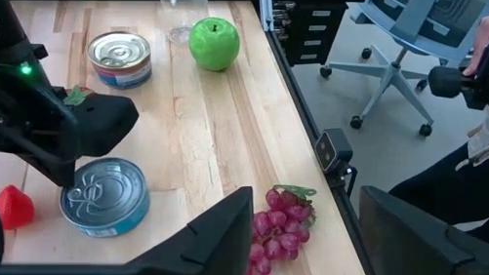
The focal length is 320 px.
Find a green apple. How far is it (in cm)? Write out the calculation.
Position in the image: (215, 40)
Edge pixels: (214, 18), (214, 70)
Size in the image = 70 - 18 = 52 px
Real size: about 8.1 cm
Depth = focal length * real size / size in the image = 320 * 8.1 / 52 = 49.8 cm
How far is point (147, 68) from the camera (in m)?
0.481
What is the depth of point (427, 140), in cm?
173.5
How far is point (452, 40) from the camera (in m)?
1.294
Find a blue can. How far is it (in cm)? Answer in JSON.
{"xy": [104, 203], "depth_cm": 33.3}
